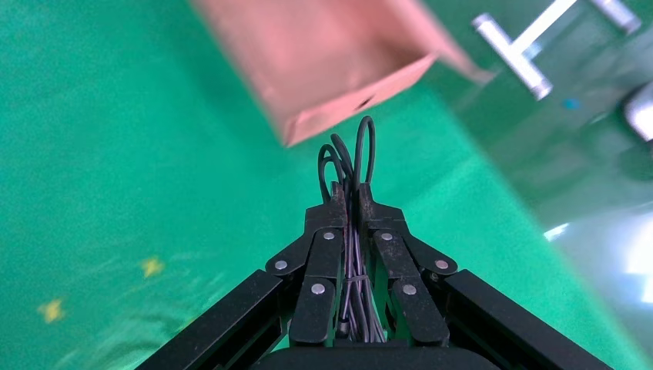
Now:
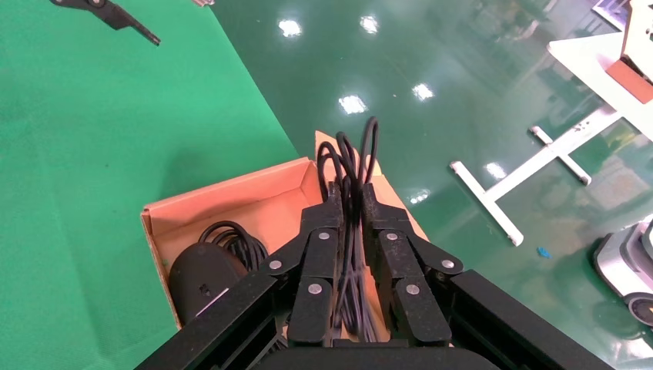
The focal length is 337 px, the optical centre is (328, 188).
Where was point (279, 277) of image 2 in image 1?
on the gripper
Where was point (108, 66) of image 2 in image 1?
out of view
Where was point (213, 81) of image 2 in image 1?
out of view
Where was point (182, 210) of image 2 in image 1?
out of view
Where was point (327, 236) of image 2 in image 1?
on the gripper
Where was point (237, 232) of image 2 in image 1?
out of view
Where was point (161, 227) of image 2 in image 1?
out of view
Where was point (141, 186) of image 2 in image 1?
out of view
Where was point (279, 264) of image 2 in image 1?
on the gripper
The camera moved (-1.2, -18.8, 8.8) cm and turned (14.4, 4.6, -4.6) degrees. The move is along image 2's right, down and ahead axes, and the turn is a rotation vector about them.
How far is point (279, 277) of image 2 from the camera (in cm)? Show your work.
Match in image 1: it moves with the camera, so can't triangulate
Depth ≈ 9.6 cm
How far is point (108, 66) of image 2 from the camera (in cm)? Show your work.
Match in image 1: out of view, so can't triangulate
Depth ≈ 40.8 cm
